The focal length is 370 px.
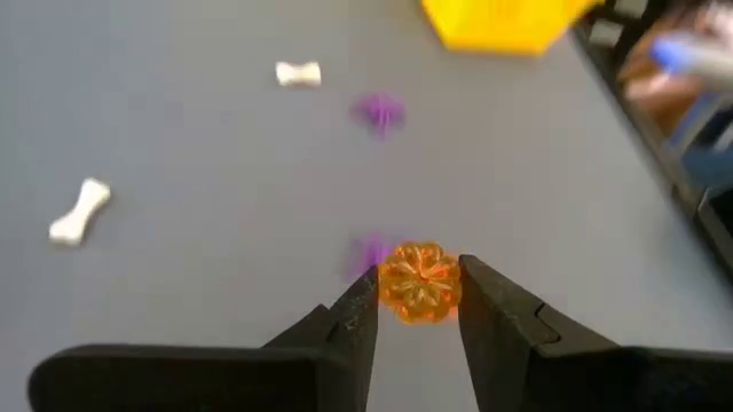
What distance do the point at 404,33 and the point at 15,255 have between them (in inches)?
10.14

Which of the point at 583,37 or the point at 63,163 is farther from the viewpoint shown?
the point at 583,37

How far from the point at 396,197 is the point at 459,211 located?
0.109 ft

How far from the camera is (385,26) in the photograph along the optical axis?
277 mm

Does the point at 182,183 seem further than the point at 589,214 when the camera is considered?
No

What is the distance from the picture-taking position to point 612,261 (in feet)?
0.629

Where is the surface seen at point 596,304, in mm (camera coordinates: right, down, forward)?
(107, 45, 173)

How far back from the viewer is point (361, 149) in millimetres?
197

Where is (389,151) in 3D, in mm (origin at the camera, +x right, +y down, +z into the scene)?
(11, -31, 201)

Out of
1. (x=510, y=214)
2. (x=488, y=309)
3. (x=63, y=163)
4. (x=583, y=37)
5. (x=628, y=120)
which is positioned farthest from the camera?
(x=583, y=37)

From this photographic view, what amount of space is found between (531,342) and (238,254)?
11.8 centimetres

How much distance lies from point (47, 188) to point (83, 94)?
57mm

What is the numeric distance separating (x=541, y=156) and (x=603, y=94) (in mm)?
119

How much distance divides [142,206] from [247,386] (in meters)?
0.142

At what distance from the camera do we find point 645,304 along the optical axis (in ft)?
0.591

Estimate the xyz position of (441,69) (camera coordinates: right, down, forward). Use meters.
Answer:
(0.050, -0.099, 0.260)

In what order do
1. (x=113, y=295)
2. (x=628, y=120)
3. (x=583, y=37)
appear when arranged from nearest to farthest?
(x=113, y=295) < (x=628, y=120) < (x=583, y=37)

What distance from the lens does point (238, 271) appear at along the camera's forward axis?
144mm

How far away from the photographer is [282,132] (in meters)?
0.192

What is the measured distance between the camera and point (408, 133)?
0.698 ft

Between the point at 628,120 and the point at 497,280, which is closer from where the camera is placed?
the point at 497,280

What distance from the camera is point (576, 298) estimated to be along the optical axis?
0.173 metres

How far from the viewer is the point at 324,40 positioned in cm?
24.8
